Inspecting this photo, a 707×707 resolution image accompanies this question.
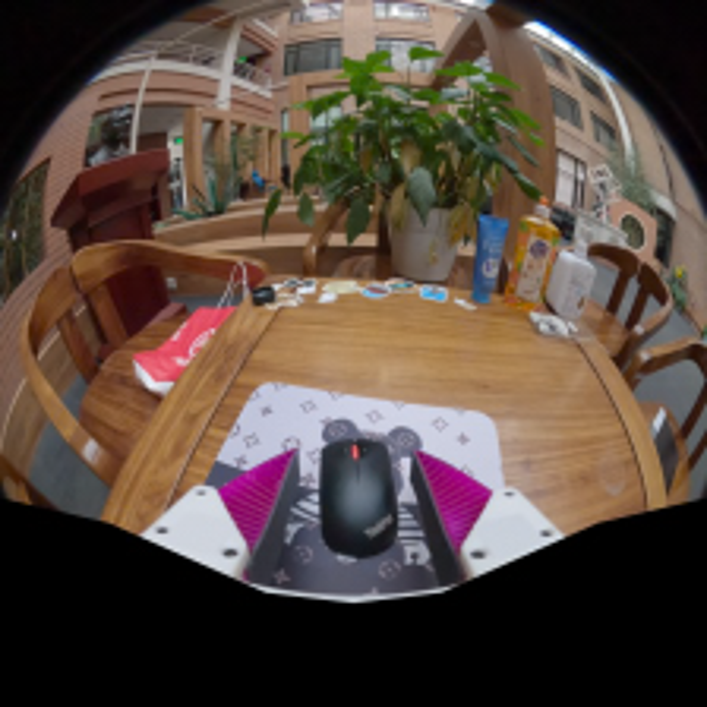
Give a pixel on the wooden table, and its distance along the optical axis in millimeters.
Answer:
(380, 348), 353 millimeters

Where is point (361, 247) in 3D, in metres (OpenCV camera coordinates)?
(0.039, -0.547, 1.371)

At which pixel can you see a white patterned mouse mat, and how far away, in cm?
[348, 418], 26.2 cm

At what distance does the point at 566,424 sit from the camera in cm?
24.1

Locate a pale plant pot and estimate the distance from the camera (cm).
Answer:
(424, 235), 78.4 cm

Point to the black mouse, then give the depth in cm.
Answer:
[358, 490], 16.9 cm

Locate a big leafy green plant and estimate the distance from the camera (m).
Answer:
(405,121), 0.622 m

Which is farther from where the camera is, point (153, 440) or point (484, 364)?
point (484, 364)

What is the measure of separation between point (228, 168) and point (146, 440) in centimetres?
601.9

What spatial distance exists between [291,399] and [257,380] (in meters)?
0.05

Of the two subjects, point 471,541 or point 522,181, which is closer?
point 471,541

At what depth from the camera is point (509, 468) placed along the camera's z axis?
0.21m

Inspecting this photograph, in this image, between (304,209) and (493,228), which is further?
(304,209)

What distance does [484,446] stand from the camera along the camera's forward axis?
0.754 ft

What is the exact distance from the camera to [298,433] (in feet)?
0.80

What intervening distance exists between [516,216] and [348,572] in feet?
5.62

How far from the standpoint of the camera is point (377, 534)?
15.2cm

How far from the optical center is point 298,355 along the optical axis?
34.1 cm

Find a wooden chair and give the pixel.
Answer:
(112, 332)

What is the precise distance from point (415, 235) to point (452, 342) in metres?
0.56

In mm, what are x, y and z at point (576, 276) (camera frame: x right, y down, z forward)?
(430, -148, 385)

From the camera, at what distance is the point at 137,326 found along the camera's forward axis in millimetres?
1150

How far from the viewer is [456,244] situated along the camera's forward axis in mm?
820
